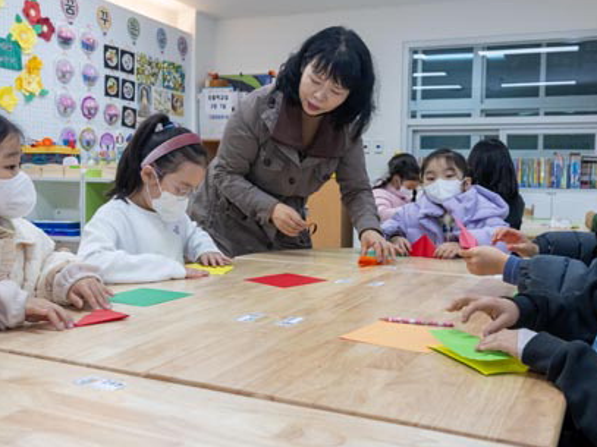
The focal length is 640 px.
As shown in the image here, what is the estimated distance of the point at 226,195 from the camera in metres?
2.10

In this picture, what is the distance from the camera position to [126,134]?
17.4ft

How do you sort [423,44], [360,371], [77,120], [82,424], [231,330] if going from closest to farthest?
[82,424]
[360,371]
[231,330]
[77,120]
[423,44]

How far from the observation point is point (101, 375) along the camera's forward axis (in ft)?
2.68

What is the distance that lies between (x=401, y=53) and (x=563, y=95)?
1459mm

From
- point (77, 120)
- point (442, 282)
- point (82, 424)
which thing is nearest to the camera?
point (82, 424)

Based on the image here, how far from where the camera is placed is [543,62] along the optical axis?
556cm

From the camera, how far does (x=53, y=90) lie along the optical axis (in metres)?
4.52

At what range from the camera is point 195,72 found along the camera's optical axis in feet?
20.3

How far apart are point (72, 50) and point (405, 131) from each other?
115 inches

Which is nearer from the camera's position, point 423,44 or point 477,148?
point 477,148

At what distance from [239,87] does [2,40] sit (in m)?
2.35

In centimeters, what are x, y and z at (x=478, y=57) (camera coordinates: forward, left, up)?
(572, -161, 148)

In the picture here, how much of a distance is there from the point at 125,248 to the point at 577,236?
1367mm

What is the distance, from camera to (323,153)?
2115 mm

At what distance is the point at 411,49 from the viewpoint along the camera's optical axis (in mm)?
5837

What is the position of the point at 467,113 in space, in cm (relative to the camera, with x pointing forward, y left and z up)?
(577, -152, 99)

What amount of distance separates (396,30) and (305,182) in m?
4.11

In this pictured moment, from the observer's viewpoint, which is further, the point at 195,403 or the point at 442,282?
the point at 442,282

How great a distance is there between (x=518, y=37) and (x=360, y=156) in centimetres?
382

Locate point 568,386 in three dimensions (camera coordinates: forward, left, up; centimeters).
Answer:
(78, -33, -20)

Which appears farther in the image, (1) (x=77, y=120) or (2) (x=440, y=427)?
(1) (x=77, y=120)

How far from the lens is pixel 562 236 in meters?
1.99
